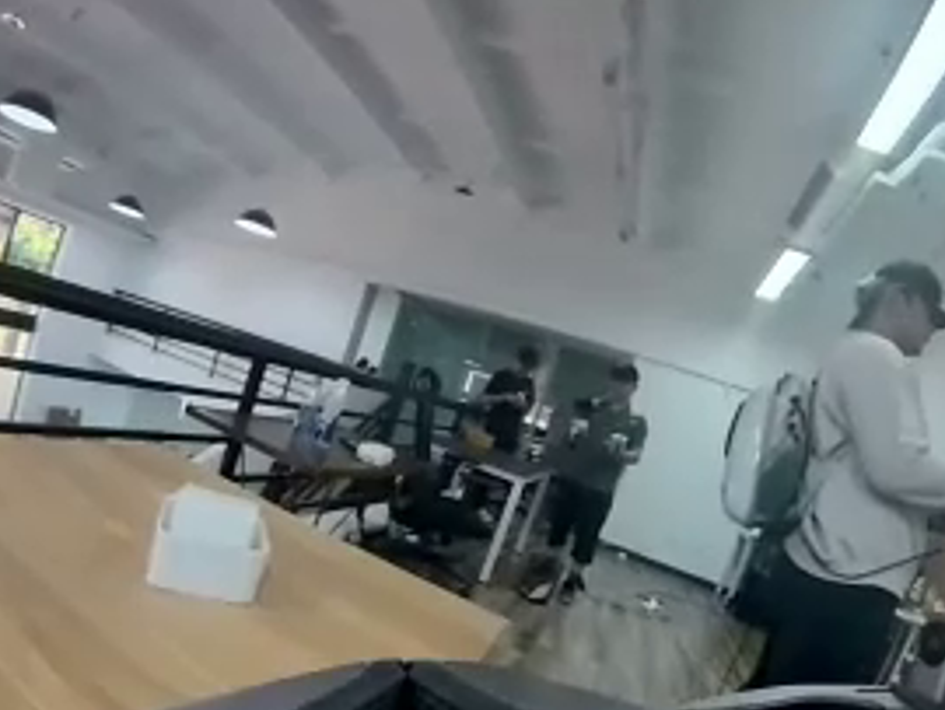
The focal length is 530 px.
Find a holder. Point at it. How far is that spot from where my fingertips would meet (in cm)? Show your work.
Where the fingertips would meet: pixel (440, 650), depth: about 11.0 cm
Holder: pixel (208, 536), depth: about 56.0 cm
Ahead = object depth - fingertip depth = 56.0 - 11.0 = 45.0 cm
Right of the fingertips: about -22.6 cm
Down from the fingertips: about 9.1 cm
Total distance = sqrt(ahead^2 + right^2 + down^2) = sqrt(45.0^2 + (-22.6)^2 + 9.1^2) = 51.2 cm
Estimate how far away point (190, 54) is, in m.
4.093
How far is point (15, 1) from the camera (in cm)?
329.5
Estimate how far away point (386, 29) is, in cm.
354.8
